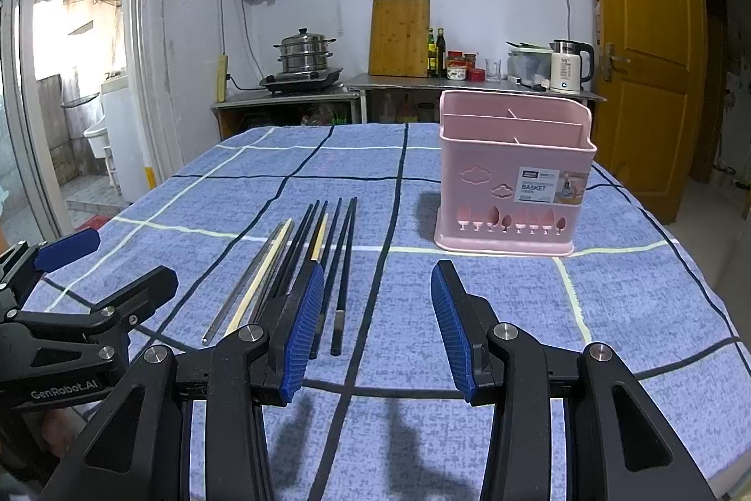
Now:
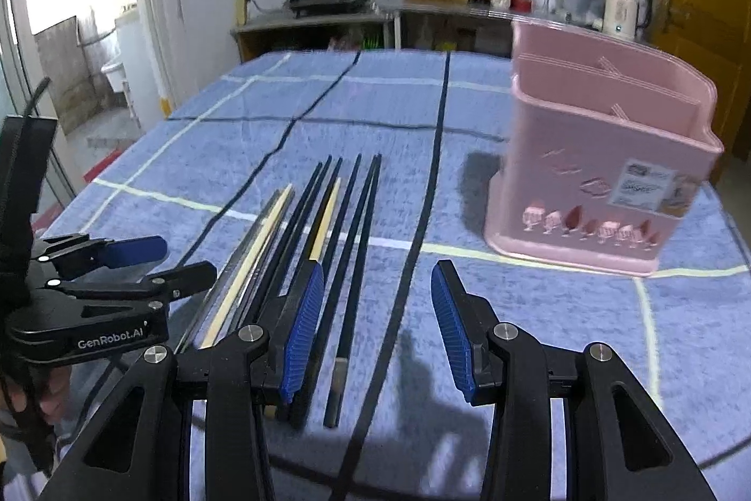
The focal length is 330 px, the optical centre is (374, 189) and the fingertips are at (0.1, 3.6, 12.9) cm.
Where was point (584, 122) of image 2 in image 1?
[488, 147]
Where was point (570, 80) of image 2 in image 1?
[483, 125]
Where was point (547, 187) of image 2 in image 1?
[467, 195]
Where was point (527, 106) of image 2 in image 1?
[448, 143]
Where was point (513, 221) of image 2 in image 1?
[451, 224]
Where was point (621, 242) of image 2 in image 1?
[534, 230]
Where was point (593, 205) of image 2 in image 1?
[504, 204]
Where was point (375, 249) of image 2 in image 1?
[357, 252]
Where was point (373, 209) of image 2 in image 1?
[353, 230]
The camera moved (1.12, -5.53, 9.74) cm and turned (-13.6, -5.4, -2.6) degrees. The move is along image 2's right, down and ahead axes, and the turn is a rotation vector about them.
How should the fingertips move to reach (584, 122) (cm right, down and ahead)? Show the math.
Match in image 1: (488, 147)
Lens distortion: too large to triangulate
Depth by eye ≈ 14.1 cm
Right of the camera ≈ 10.7 cm
Down from the camera ≈ -3.4 cm
From the fingertips = (right, down, depth) - fingertips = (10.7, -3.4, 14.1) - (0.1, 3.6, 12.9) = (10.6, -7.0, 1.2) cm
Between the fingers? no
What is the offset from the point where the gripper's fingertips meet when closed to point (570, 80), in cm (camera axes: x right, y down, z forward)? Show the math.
Match in image 1: (483, 125)
Lens distortion: too large to triangulate
Depth by eye ≈ 16.9 cm
Right of the camera ≈ 12.1 cm
Down from the camera ≈ -6.7 cm
From the fingertips = (right, down, depth) - fingertips = (12.1, -6.7, 16.9) - (0.1, 3.6, 12.9) = (12.0, -10.3, 4.0) cm
Between the fingers? no
